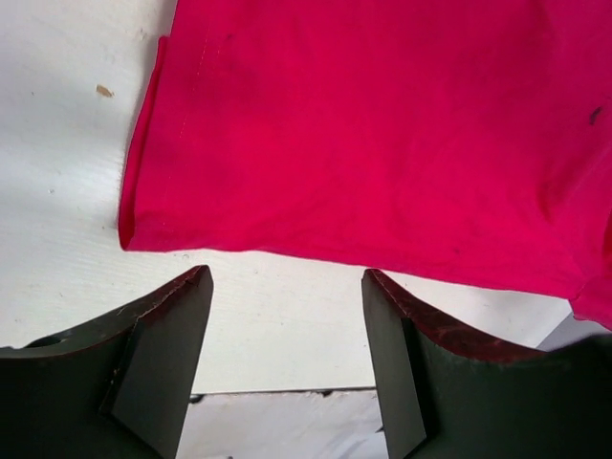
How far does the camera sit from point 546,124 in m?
0.292

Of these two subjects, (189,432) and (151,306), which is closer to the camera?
(151,306)

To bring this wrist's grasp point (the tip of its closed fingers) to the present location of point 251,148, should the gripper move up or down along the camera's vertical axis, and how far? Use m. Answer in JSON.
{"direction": "up", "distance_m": 0.063}

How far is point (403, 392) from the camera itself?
8.9cm

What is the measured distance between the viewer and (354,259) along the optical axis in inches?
11.46

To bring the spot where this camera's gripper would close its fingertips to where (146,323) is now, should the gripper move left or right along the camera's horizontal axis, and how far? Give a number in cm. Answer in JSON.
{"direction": "left", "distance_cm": 3.1}

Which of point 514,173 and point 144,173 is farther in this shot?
point 514,173

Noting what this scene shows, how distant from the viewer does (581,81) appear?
27.8cm

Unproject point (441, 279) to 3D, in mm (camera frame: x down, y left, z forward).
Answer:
(44, -135, 356)

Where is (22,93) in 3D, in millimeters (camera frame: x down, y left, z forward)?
(-57, 113, 152)

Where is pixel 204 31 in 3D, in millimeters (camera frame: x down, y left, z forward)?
(-90, 42, 165)

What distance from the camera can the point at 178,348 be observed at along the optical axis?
111 millimetres

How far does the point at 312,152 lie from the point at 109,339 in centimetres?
17.3

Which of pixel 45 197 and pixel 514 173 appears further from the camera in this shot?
pixel 514 173

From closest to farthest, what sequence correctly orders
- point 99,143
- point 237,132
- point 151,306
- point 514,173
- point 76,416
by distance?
1. point 76,416
2. point 151,306
3. point 99,143
4. point 237,132
5. point 514,173

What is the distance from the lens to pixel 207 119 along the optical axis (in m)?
0.188

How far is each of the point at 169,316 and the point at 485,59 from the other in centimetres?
24.7

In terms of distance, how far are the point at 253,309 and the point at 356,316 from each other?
0.394ft

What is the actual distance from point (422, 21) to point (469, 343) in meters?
0.199

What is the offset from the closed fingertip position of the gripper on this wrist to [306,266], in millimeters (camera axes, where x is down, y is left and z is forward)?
(9, -11, 142)

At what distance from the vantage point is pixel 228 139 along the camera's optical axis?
0.198m

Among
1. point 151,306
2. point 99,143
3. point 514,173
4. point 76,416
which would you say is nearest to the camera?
point 76,416

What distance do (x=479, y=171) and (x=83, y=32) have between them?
10.80 inches

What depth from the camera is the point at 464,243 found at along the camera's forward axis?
13.33 inches

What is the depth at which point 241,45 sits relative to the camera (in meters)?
0.176

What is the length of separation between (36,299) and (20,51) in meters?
0.129

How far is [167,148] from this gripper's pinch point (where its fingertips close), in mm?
92
